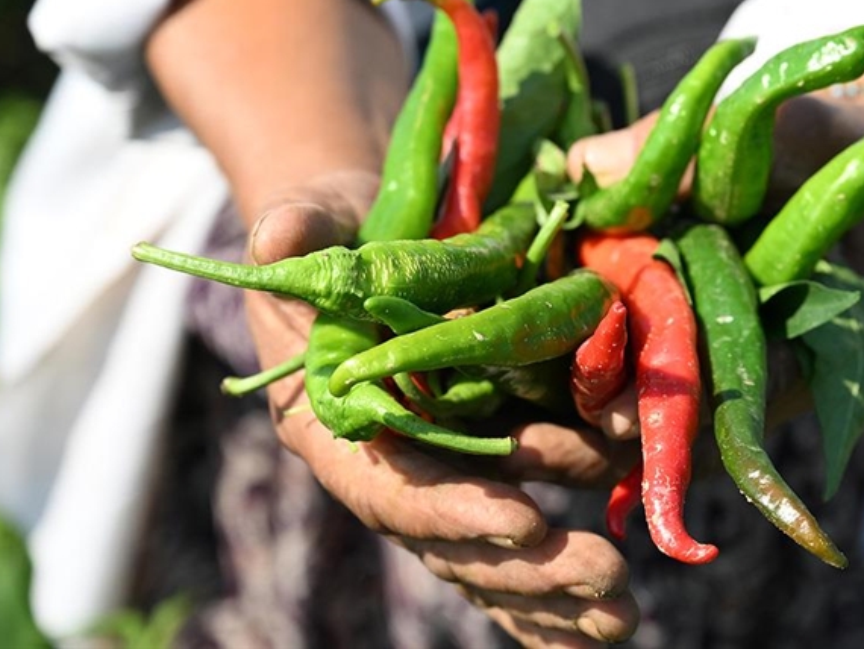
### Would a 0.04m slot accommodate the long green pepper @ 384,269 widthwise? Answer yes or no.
yes

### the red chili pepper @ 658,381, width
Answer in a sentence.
To fit around the red chili pepper @ 658,381, the fingers should spread 0.018m.

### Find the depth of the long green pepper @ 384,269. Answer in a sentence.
Along the camera's viewing axis, the long green pepper @ 384,269 is 0.644m out.

